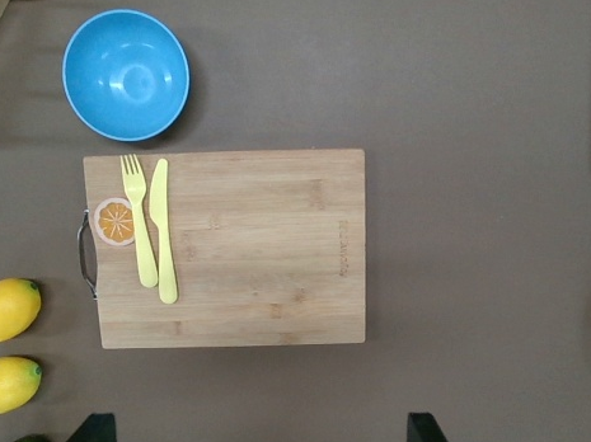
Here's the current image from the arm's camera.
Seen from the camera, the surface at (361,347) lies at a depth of 61.9 centimeters.
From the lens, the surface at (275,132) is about 58.1 centimeters away.
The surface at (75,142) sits 58.0 centimeters from the camera.
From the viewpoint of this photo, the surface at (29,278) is 60.2 centimeters away.
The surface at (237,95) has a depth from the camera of 57.5 centimeters.
